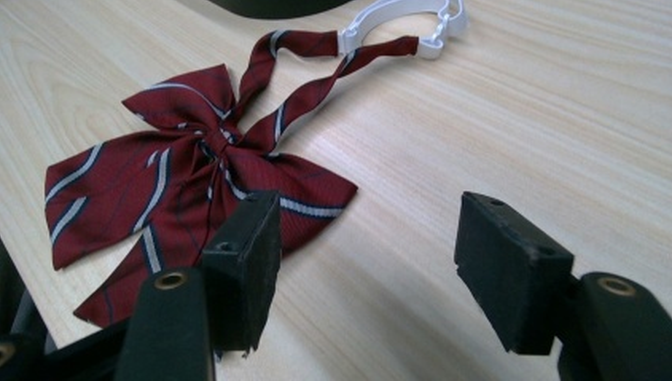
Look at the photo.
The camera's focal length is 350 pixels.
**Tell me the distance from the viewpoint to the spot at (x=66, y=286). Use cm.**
Around 15.8 cm

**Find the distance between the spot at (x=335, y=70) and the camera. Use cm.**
Around 19.3 cm

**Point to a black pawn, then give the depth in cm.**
There isn't a black pawn in this view.

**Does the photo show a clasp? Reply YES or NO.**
YES

